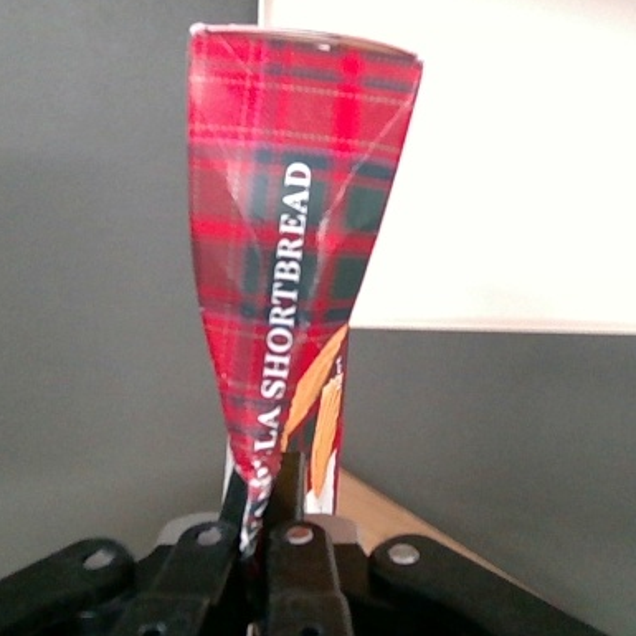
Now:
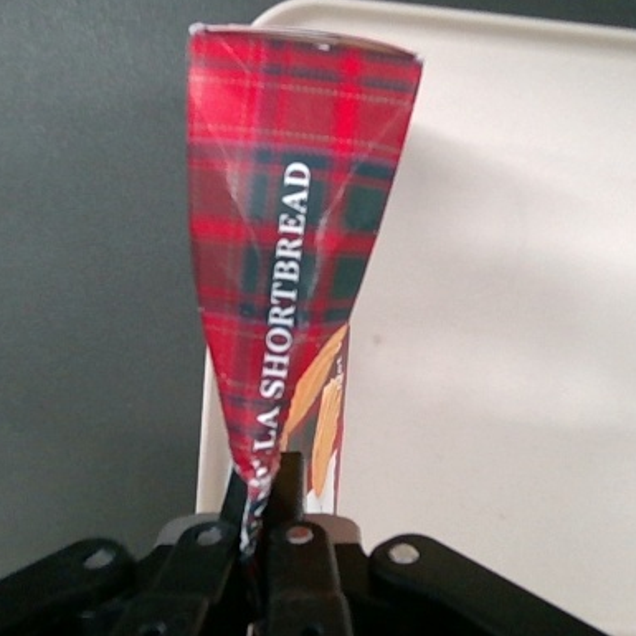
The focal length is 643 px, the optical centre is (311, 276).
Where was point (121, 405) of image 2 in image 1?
hidden
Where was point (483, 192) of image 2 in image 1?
hidden
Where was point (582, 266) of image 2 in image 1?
[455, 99]
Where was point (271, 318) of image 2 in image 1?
moved
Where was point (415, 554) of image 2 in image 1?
on the gripper
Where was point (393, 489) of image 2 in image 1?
hidden
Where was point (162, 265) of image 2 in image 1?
hidden
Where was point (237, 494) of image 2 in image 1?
on the gripper
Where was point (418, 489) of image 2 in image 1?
hidden
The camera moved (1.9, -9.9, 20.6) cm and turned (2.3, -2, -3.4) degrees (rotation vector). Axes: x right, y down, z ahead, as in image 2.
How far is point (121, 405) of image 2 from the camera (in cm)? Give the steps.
Match in image 1: hidden, so can't triangulate
Depth: about 26.6 cm
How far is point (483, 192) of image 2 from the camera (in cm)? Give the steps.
Match in image 1: hidden, so can't triangulate
Depth: about 24.9 cm
